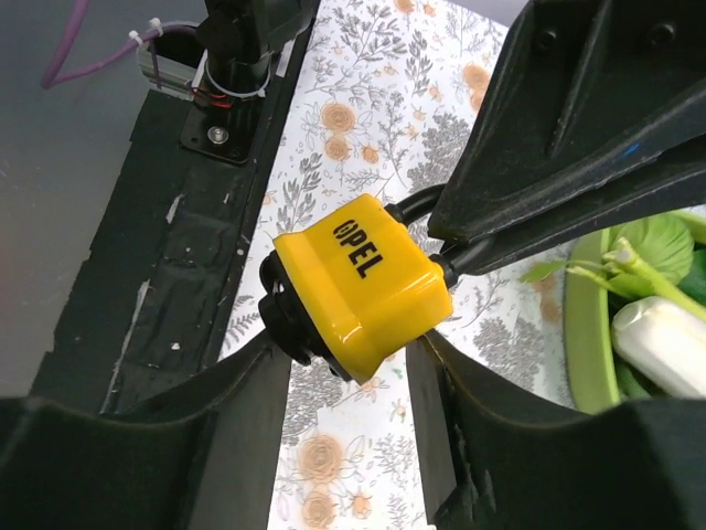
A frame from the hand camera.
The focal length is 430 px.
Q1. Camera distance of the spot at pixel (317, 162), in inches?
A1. 18.5 inches.

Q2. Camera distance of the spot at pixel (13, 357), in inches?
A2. 13.3 inches.

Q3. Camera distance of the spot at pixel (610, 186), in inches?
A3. 4.7 inches.

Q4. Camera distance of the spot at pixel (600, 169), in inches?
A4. 4.2 inches.

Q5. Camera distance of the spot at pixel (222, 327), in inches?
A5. 15.5 inches.

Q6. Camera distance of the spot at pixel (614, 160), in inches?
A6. 4.2 inches.

